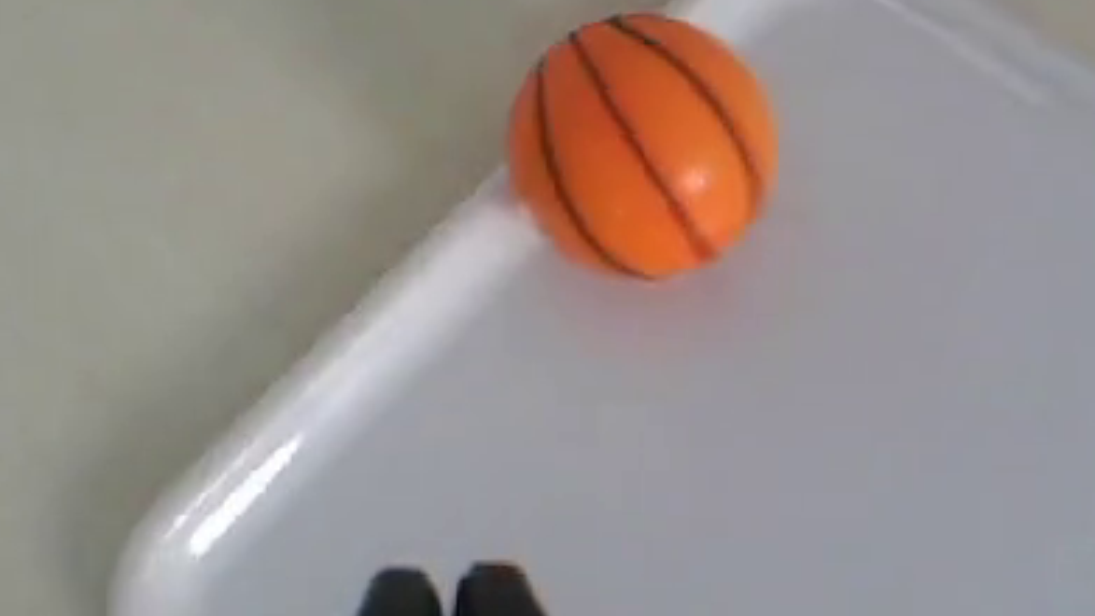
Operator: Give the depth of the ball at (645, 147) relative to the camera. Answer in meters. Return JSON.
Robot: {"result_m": 0.281}
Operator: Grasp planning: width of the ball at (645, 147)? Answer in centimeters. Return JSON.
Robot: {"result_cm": 5.8}
